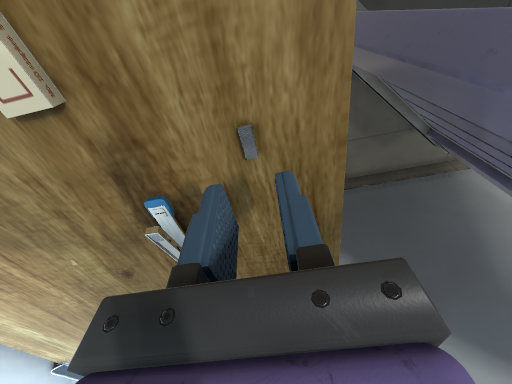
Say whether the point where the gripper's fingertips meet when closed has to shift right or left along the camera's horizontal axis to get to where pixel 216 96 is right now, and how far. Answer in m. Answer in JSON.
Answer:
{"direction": "left", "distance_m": 0.024}

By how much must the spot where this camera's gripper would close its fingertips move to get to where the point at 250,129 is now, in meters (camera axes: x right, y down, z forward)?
(-0.003, -0.048, 0.013)

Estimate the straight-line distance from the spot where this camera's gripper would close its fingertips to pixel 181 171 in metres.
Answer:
0.073

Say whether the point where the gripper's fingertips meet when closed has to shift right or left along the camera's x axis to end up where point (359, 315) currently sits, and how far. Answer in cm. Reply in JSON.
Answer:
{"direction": "right", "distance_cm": 2.6}

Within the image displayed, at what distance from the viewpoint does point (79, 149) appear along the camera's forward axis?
0.511ft

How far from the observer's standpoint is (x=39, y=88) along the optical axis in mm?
120

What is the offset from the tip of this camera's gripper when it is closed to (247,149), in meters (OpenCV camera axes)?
(-0.005, -0.037, 0.023)

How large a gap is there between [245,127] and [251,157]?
0.023 metres

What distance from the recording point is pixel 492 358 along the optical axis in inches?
20.67

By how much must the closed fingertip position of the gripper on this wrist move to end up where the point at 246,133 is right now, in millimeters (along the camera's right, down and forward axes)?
(-6, -46, 15)

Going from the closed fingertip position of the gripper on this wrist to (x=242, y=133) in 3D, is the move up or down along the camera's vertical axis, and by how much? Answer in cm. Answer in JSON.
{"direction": "up", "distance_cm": 4.6}

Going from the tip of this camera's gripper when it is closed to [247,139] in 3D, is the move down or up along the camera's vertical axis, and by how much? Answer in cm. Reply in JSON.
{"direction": "up", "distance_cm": 4.3}

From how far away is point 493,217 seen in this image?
799mm

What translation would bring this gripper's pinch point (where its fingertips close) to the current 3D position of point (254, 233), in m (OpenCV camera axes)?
(-0.001, 0.036, 0.088)

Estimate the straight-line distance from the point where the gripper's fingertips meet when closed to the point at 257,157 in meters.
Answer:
0.042

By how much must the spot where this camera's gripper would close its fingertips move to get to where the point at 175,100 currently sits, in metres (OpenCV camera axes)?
(-0.050, -0.064, 0.005)

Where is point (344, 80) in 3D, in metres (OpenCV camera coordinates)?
(0.054, -0.068, 0.131)

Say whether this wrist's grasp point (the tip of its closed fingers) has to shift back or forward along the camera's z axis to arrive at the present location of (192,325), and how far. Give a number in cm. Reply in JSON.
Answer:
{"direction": "back", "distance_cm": 7.3}

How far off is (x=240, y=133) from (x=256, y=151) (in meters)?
0.017
